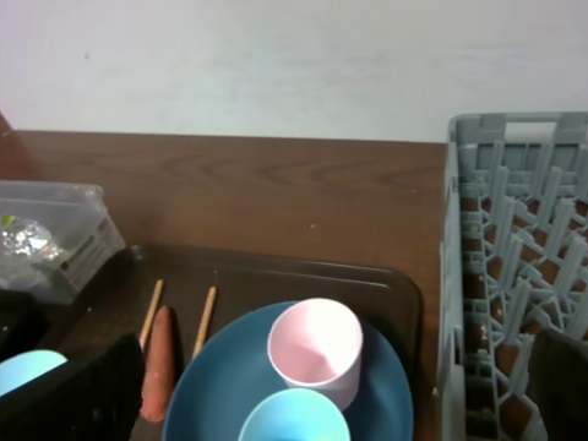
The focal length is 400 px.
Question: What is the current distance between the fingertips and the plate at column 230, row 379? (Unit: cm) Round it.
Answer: approximately 32 centimetres

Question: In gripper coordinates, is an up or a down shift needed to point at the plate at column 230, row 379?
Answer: down

